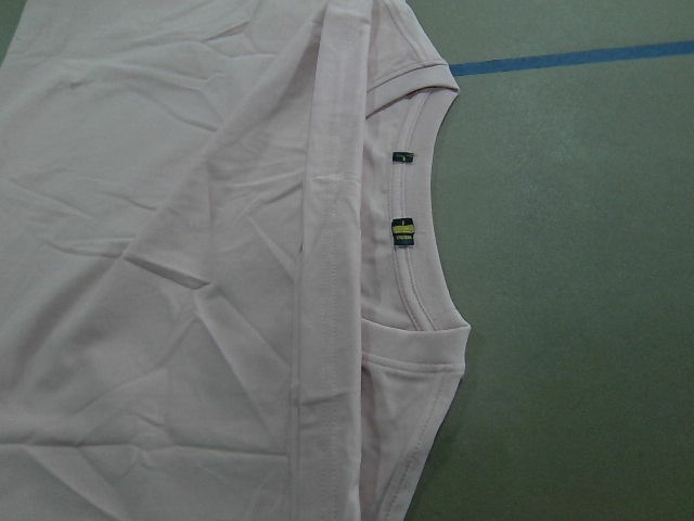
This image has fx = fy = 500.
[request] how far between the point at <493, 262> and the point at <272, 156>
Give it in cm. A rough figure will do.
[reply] 15 cm.
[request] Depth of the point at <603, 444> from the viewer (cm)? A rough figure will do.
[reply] 22 cm.
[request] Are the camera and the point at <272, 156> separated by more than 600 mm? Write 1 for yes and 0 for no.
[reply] 0
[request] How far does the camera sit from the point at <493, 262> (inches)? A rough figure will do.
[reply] 11 in.
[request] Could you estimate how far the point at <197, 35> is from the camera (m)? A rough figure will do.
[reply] 0.37 m.
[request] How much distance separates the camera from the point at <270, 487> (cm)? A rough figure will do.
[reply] 24 cm.
